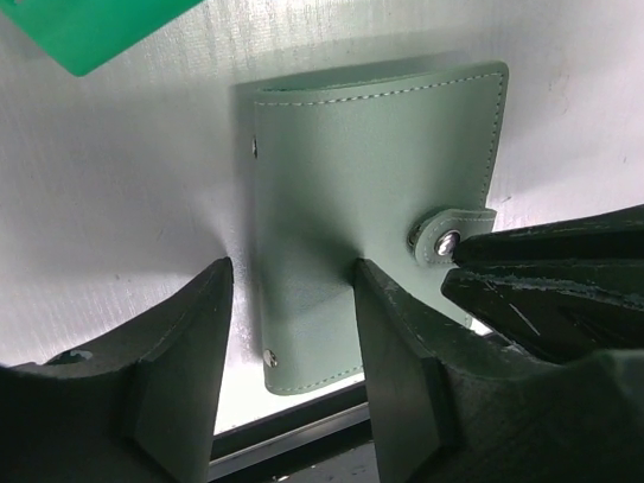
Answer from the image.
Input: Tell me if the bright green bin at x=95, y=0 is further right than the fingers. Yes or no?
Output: no
